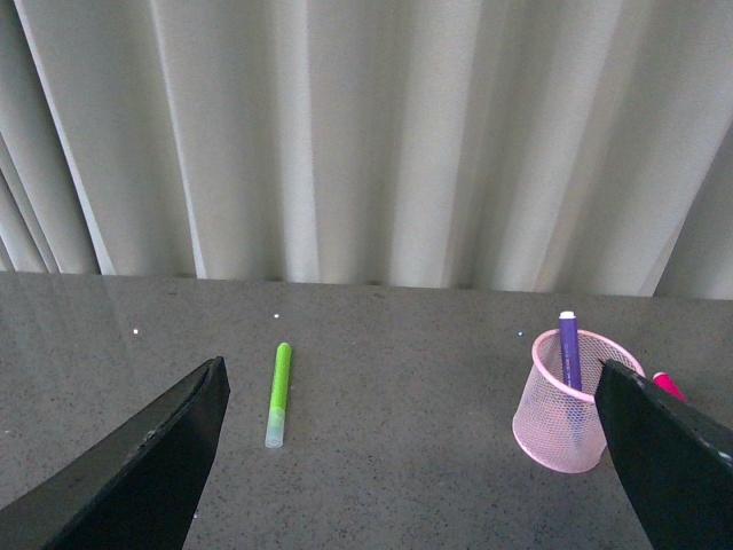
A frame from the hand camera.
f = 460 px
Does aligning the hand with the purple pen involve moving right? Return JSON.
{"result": true}
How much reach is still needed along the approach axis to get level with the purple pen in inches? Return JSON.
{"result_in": 10}
